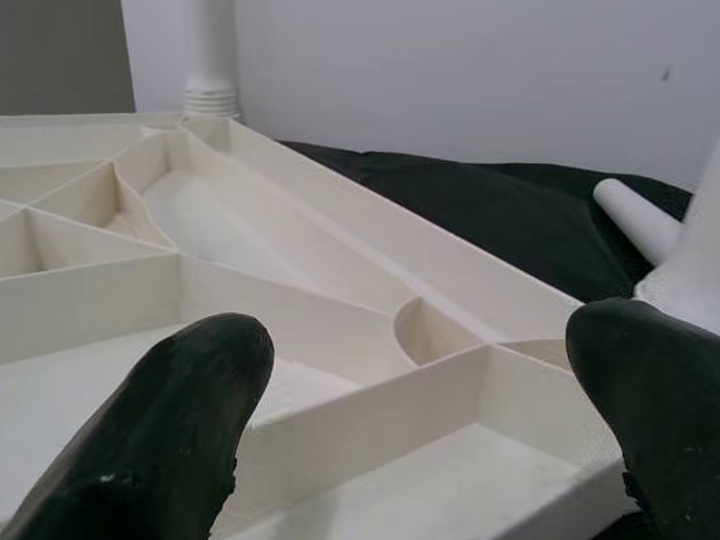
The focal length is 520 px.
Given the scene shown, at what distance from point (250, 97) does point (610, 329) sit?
21.39 inches

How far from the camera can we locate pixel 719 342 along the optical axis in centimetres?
7.3

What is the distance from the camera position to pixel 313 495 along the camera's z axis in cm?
14.2

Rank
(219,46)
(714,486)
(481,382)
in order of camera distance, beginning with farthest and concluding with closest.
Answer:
(219,46), (481,382), (714,486)

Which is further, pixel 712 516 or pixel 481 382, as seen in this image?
pixel 481 382

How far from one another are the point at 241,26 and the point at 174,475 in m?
0.568

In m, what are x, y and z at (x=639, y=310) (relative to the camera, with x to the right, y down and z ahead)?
(0.047, 0.007, 0.085)

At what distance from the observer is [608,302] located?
90mm

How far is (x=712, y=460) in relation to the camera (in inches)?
2.43

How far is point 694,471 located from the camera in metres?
0.064

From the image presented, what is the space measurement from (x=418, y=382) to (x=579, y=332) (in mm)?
66

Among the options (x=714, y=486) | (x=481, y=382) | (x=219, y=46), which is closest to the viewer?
(x=714, y=486)

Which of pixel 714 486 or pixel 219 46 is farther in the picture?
pixel 219 46

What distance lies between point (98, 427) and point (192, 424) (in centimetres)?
1.1

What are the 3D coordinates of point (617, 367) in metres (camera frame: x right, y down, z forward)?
(0.042, 0.016, 0.083)

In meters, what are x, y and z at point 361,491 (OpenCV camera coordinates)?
(0.001, 0.063, 0.145)

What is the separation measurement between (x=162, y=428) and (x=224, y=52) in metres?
0.560

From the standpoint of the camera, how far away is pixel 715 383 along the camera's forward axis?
6.5 centimetres

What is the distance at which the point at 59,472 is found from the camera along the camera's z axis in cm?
5.9

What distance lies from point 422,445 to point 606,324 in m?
0.089

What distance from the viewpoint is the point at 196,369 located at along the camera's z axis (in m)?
0.074

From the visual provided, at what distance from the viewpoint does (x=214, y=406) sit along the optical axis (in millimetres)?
74
